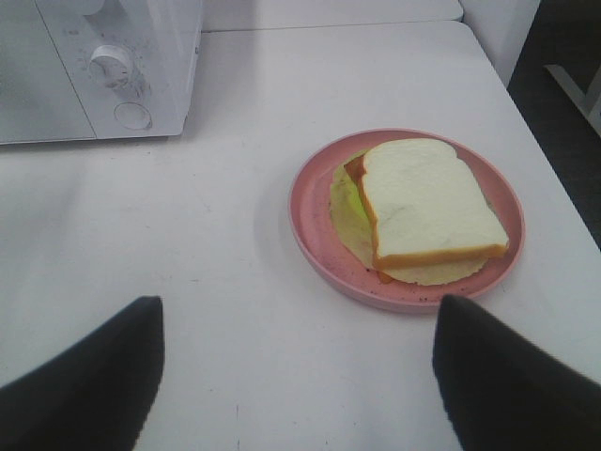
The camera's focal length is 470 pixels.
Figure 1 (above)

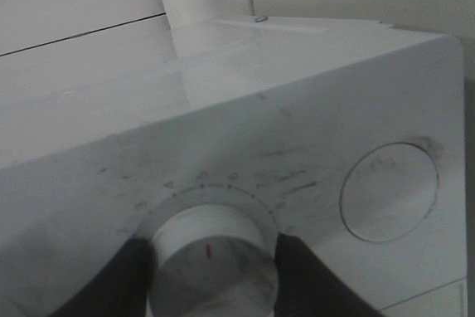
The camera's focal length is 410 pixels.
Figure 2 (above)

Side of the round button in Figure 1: left.
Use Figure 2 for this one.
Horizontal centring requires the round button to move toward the left.
